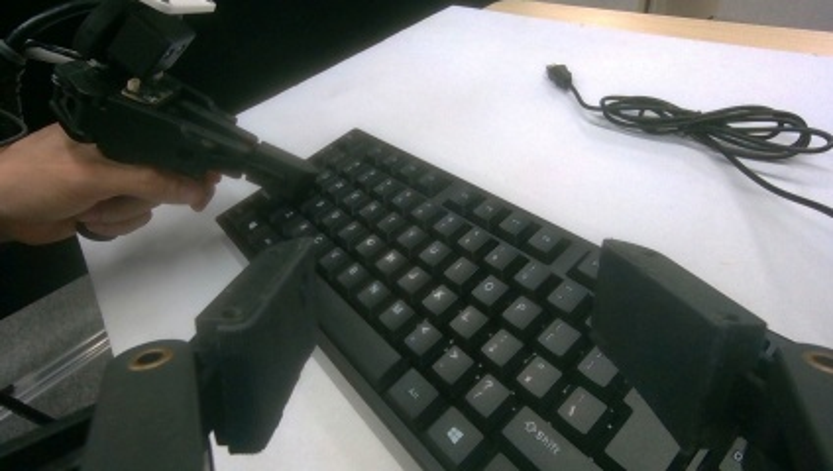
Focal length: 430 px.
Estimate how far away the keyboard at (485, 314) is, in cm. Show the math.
True size ≈ 12.6 cm
Edge pixels: (372, 409), (577, 238)
Apparent size = √((577 - 372)² + (409 - 238)²) = 267 px
Depth = focal length · true size / apparent size = 430 · 12.6 / 267 = 20.3 cm
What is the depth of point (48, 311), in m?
1.238
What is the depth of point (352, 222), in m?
0.253
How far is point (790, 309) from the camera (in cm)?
18.5
